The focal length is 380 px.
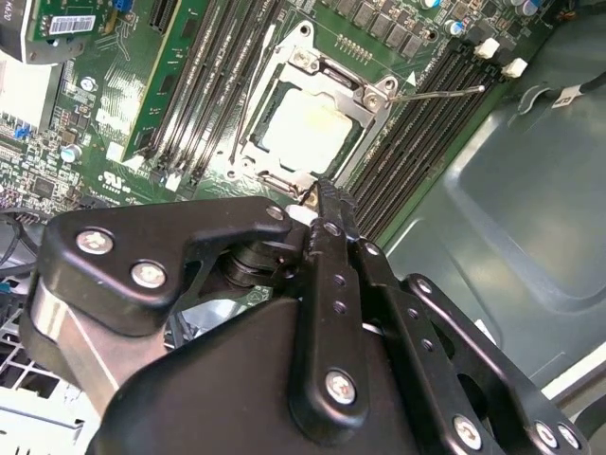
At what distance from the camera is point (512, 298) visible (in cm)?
16.0

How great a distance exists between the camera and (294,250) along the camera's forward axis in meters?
0.112

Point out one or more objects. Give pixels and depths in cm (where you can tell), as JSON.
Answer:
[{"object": "silver cpu cover", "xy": [365, 96], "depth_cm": 21.4}, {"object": "thin wire locking lever", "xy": [438, 94]}]

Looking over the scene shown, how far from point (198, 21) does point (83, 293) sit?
0.169 m

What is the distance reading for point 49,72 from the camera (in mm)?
199

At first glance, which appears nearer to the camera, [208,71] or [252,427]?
[252,427]

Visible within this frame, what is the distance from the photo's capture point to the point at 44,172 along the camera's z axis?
0.771ft

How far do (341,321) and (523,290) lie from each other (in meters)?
0.116

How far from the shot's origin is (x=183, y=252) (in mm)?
79

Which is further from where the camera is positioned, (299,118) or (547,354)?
(299,118)

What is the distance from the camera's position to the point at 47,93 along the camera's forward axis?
0.205 m

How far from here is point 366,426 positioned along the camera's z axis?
0.214 feet

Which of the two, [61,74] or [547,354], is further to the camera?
[61,74]

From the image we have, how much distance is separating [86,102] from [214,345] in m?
0.205

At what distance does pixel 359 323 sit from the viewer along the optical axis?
81mm

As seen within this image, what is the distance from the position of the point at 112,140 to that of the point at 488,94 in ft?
0.740

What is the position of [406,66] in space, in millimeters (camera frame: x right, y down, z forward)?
(59, -89, 210)

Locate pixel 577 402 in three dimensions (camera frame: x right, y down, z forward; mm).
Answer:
(92, 59, 124)
